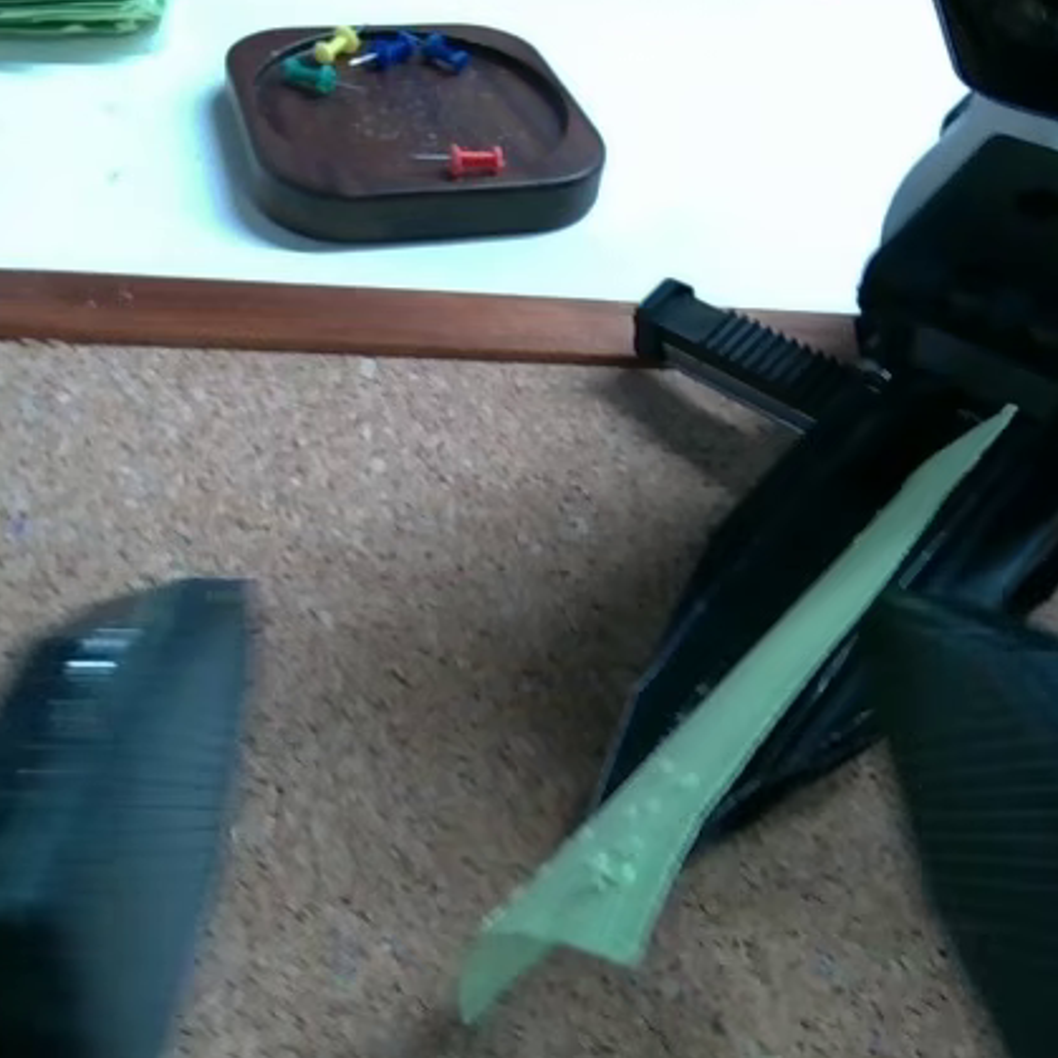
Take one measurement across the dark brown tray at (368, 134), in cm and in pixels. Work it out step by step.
Physical size: about 8.8 cm
Opposite edges: (242, 137), (598, 131)
Size in pixels = sqrt((598 - 242)^2 + (137 - 131)^2) = 356 px
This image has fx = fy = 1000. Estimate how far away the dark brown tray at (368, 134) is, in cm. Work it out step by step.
Distance = focal length * physical size / size in pixels = 1000 * 8.8 / 356 = 24.7 cm
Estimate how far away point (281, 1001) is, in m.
0.11
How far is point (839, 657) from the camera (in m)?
0.12
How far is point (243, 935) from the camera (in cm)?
11.7
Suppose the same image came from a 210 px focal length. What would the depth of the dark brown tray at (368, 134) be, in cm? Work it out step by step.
Distance = focal length * physical size / size in pixels = 210 * 8.8 / 356 = 5.2 cm
